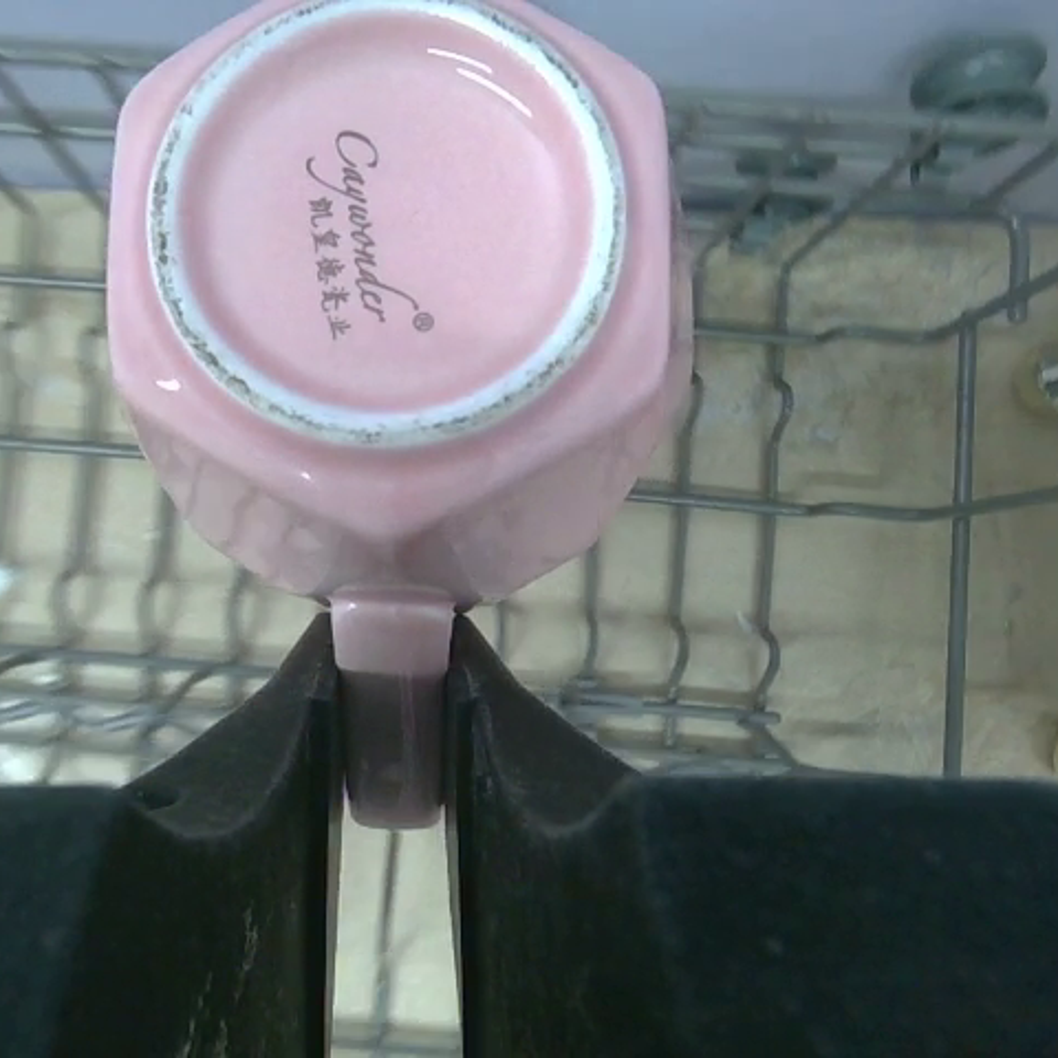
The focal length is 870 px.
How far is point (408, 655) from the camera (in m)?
0.112
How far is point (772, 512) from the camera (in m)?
0.289
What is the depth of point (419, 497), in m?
0.090
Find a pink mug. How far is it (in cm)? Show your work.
Pixel: (397, 274)
Endpoints: (128, 413), (675, 413)
Apparent span = 675 - 128 = 547 px
Real span ≈ 6.0 cm
Depth = focal length × real span / apparent span = 870 × 6.0 / 547 = 9.5 cm
